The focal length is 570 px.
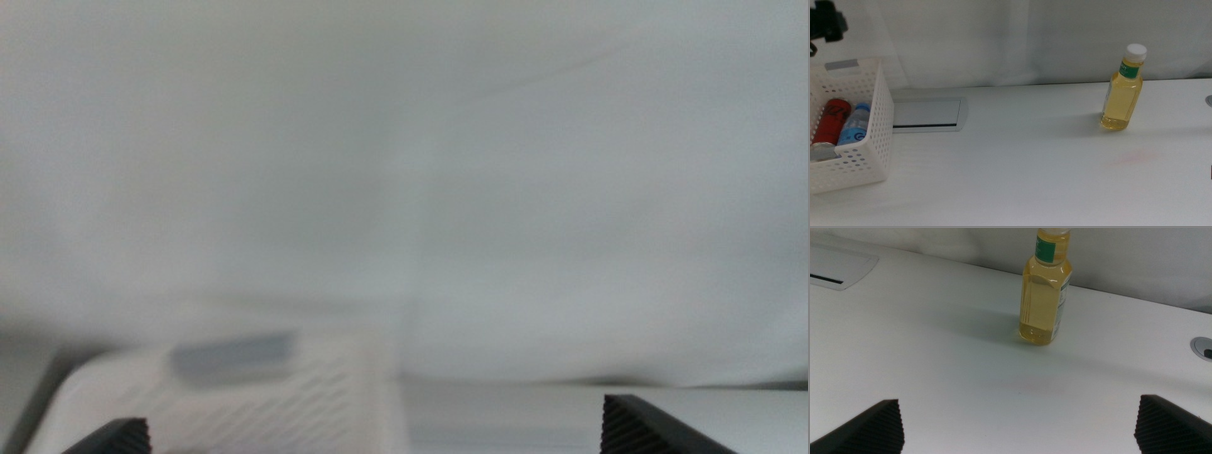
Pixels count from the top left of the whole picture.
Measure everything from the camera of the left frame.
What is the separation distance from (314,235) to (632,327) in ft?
0.744

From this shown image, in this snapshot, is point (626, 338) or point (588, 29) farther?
point (626, 338)

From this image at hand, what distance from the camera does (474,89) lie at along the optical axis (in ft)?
0.802

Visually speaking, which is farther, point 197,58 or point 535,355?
point 535,355

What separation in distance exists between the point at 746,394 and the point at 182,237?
433 mm

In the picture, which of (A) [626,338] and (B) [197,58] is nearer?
(B) [197,58]

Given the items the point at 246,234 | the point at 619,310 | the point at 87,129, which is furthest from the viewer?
the point at 619,310

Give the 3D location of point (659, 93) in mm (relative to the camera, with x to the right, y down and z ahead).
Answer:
(106, -58, 245)

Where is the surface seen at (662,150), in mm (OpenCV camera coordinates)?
(119, -38, 270)

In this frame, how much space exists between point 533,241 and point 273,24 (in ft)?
0.588

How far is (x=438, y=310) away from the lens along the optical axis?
37.6 cm

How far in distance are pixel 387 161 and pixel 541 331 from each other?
0.186 meters

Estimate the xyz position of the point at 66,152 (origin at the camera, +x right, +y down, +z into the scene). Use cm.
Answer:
(-16.7, -3.8, 28.0)

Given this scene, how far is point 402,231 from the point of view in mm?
318

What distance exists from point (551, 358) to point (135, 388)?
0.298m

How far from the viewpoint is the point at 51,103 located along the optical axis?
0.256 m

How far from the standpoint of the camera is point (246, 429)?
0.415m

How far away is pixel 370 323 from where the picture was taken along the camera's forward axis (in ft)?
1.269

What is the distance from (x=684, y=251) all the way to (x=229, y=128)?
25.3 cm

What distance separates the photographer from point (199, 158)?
0.922 feet

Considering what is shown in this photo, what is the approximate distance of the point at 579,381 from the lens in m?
0.465

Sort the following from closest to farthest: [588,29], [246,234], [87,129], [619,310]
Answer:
[588,29] → [87,129] → [246,234] → [619,310]

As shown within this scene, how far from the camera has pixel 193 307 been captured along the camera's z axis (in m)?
0.378
